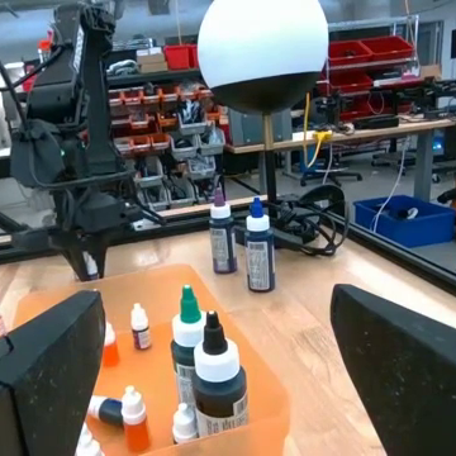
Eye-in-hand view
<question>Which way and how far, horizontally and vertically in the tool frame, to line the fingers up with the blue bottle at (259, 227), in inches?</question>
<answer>right by 3.3 inches, down by 4.5 inches</answer>
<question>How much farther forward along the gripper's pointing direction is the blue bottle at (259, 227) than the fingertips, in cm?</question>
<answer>36.6 centimeters</answer>
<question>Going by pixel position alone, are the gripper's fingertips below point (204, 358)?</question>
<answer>no</answer>
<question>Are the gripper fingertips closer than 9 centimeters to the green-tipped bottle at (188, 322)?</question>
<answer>no</answer>
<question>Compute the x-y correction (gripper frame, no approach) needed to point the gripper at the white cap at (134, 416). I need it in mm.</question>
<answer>left by 43 millimeters, down by 172 millimeters</answer>
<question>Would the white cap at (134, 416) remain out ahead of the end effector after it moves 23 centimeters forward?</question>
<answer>no</answer>
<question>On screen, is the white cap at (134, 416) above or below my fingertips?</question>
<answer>below</answer>
